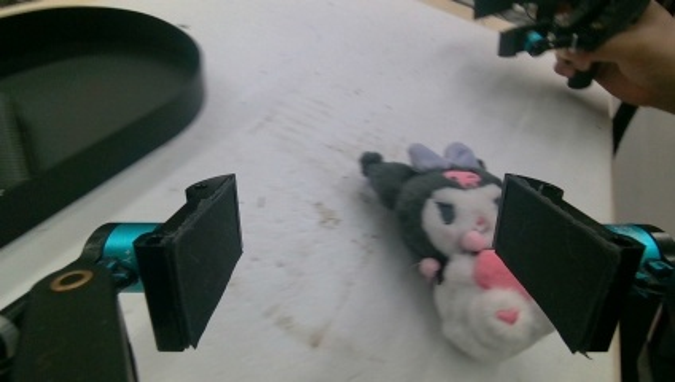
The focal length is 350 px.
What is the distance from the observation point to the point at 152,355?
0.499ft

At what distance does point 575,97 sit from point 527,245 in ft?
1.269

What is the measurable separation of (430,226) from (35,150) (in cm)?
24.0

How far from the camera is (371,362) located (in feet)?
0.546

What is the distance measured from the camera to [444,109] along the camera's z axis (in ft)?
1.067

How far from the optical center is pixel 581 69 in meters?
0.355

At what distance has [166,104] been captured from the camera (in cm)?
21.9

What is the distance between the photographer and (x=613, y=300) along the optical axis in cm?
6.8

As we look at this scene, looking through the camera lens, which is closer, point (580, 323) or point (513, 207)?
point (580, 323)

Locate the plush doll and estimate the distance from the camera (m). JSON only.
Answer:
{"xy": [457, 239], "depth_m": 0.166}

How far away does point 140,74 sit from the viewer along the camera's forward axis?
0.910ft

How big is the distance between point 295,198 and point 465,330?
12.4cm

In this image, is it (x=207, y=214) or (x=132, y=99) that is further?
(x=132, y=99)

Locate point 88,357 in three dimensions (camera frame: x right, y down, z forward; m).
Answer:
(-0.035, 0.023, 0.048)

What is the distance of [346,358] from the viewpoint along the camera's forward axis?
0.165 meters

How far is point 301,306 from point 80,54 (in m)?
0.274

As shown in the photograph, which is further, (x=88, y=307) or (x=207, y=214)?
(x=207, y=214)

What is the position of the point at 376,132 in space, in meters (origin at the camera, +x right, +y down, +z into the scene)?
(0.032, -0.048, 0.283)
